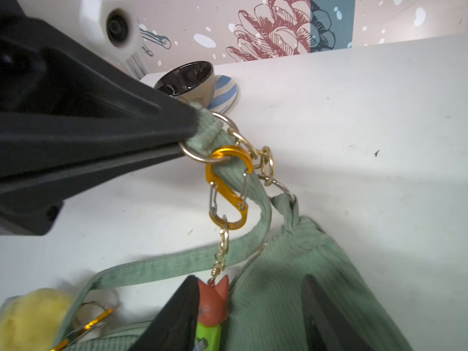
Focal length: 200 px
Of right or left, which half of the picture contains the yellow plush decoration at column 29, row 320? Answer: Left.
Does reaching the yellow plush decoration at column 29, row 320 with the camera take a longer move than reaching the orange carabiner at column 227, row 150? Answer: Yes.
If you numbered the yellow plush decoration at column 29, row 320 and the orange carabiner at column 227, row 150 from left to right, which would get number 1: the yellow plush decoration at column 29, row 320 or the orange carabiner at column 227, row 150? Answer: The yellow plush decoration.
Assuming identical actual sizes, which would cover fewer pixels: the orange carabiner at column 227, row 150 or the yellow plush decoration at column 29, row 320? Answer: The yellow plush decoration.
